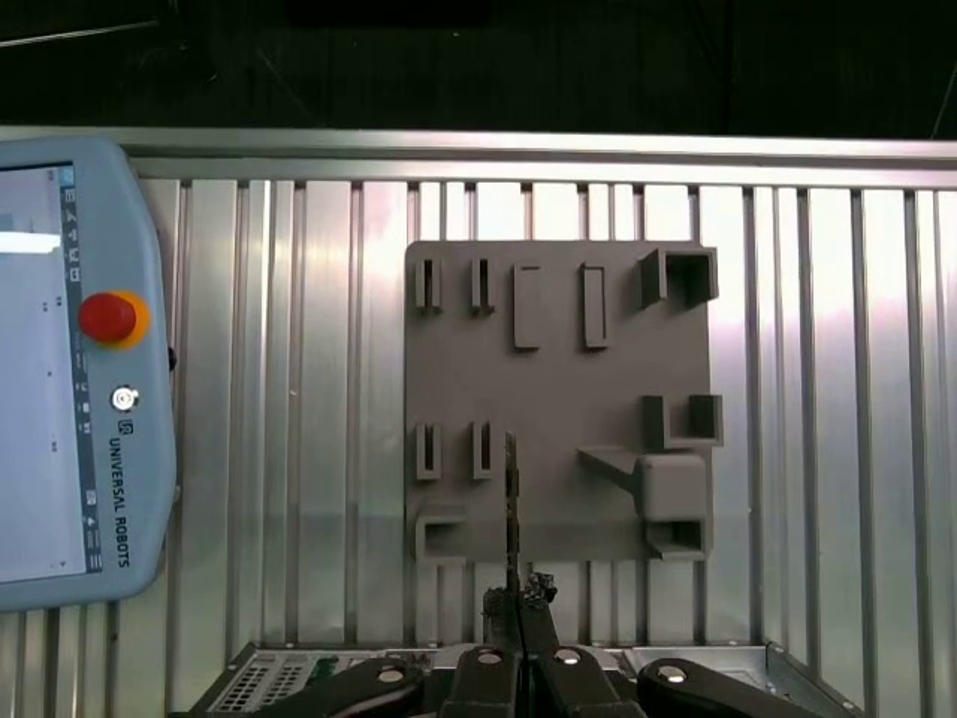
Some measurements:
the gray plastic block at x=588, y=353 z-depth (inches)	15.9
